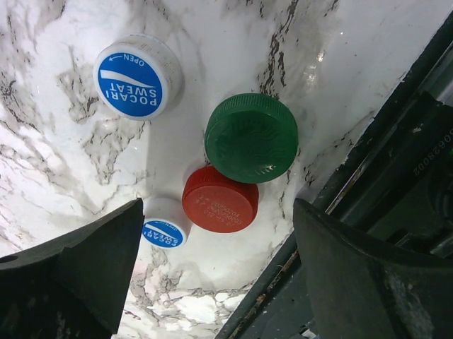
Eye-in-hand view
(1) Would the green cap at 250,138 be too far away for the gripper fingertips to reach if they can move at most 10 centimeters in a straight line?
Solution: No
(2) Which direction on screen, down or up, brings the red cap at 221,204 to the green cap at 250,138?
Solution: Up
